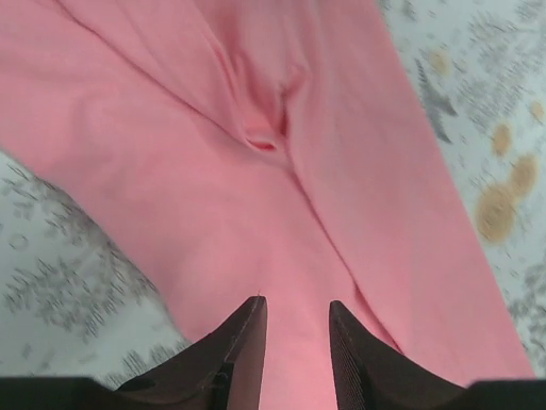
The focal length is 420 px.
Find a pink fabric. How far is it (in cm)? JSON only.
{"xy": [244, 138], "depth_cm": 21.3}
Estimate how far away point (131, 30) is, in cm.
18.6
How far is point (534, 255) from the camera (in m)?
0.35
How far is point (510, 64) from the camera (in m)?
0.30
